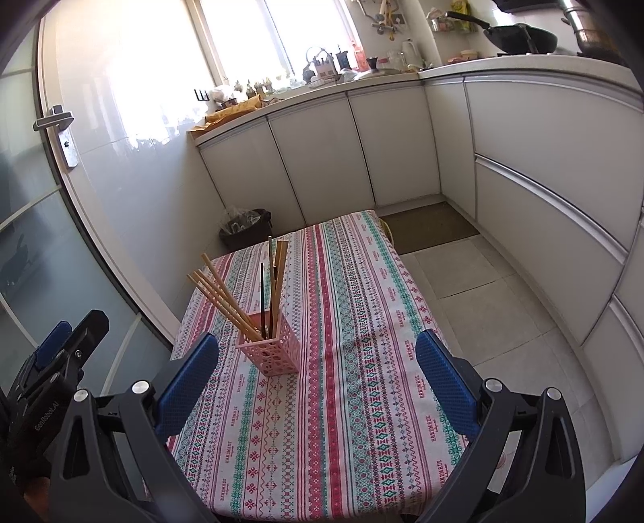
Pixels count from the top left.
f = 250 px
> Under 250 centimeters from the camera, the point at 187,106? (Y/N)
Y.
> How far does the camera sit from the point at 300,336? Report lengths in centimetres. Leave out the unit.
47.8
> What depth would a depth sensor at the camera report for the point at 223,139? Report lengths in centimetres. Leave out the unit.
107.6
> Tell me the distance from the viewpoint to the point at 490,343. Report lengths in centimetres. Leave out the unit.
59.8
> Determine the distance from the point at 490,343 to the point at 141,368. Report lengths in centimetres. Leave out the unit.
95.1
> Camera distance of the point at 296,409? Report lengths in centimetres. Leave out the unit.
34.7
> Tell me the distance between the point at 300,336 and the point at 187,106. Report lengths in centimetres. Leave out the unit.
134.3
